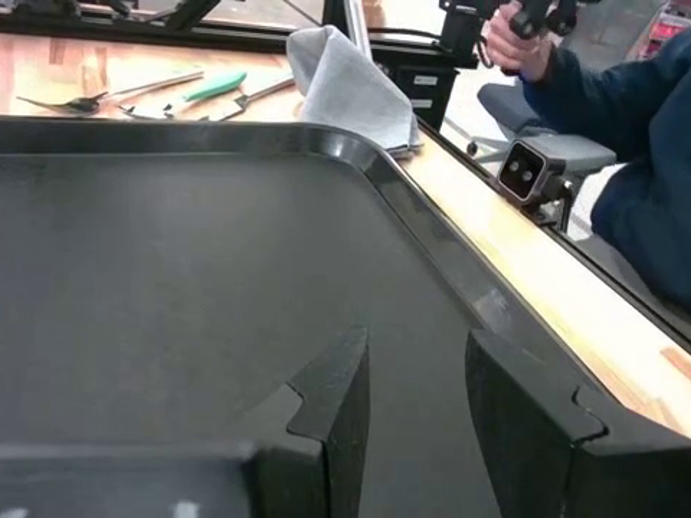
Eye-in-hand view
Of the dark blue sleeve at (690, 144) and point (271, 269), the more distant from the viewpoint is the dark blue sleeve at (690, 144).
